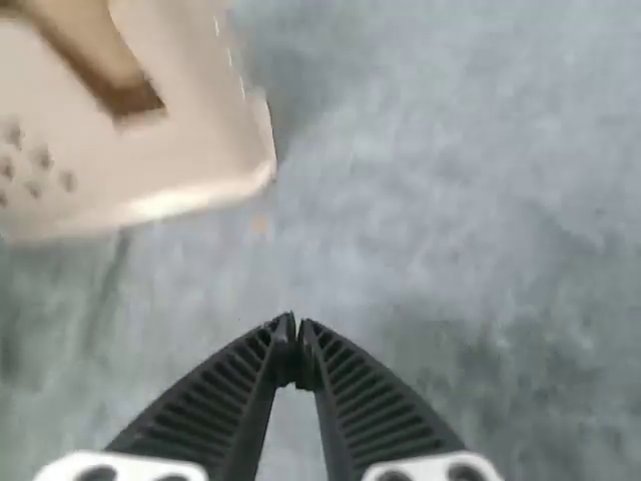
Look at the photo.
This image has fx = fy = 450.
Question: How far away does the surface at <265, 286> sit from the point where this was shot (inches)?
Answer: Approximately 7.3 inches

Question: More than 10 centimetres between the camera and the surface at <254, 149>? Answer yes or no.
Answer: Yes

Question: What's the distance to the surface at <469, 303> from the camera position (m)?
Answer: Approximately 0.166 metres

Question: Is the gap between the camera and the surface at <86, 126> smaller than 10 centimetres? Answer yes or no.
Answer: No

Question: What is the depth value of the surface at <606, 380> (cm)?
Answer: Approximately 14.7 centimetres

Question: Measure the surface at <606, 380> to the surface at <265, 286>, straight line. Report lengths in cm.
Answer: Approximately 12.3 centimetres

